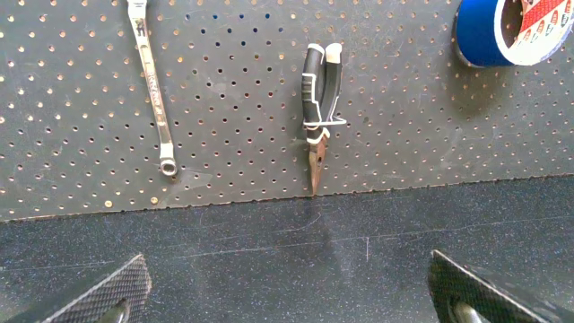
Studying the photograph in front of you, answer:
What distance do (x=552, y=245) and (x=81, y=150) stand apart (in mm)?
508

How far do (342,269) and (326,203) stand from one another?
0.10 meters

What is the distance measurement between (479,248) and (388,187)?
121 mm

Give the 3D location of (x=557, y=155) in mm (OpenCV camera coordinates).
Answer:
(379, -9, 396)

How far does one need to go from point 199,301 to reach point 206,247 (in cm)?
6.2

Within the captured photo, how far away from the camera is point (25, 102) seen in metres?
0.29

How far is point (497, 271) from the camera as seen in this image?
27.1 cm

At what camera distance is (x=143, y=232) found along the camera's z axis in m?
0.32

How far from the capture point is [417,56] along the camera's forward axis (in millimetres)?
324

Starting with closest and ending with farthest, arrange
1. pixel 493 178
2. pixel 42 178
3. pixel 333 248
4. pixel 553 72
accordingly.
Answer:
pixel 333 248
pixel 42 178
pixel 553 72
pixel 493 178

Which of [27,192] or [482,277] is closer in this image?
[482,277]

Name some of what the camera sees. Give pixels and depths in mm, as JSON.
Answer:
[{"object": "pegboard", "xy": [225, 170], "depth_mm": 344}, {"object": "wrench", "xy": [153, 90], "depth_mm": 291}, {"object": "blue tape roll", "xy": [511, 31], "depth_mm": 325}]

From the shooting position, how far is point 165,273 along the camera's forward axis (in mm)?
273

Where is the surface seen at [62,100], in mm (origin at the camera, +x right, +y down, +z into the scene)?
(-222, -62, 292)

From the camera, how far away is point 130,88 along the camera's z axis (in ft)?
0.97

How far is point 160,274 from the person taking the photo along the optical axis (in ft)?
0.89

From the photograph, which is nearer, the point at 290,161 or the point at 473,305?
the point at 473,305

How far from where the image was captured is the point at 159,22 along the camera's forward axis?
0.912 feet
